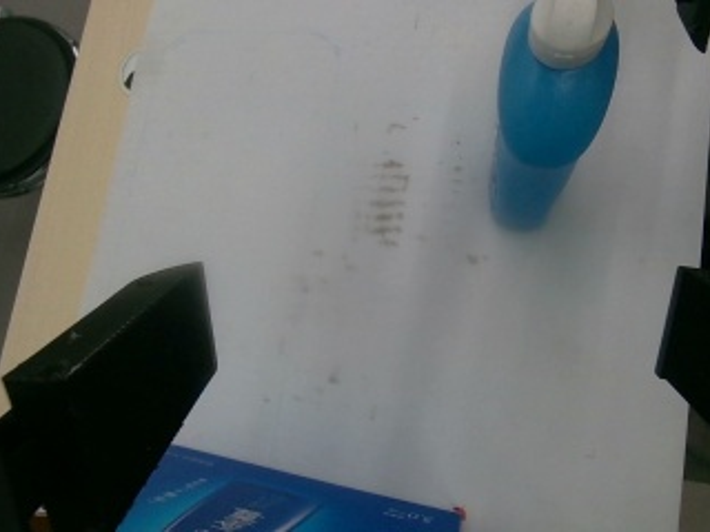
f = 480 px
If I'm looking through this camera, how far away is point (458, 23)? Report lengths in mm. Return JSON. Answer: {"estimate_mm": 407}
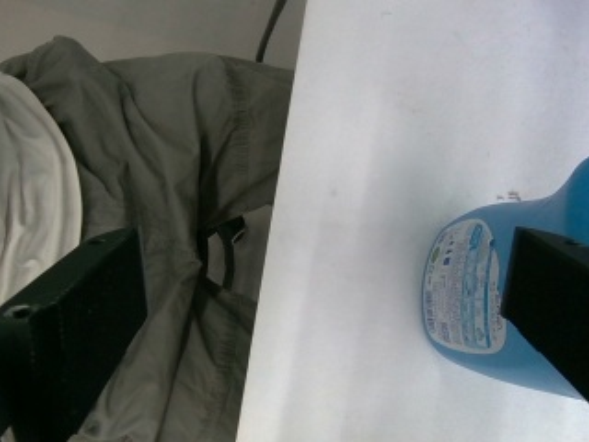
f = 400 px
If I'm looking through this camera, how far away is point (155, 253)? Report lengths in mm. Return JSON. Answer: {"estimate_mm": 396}
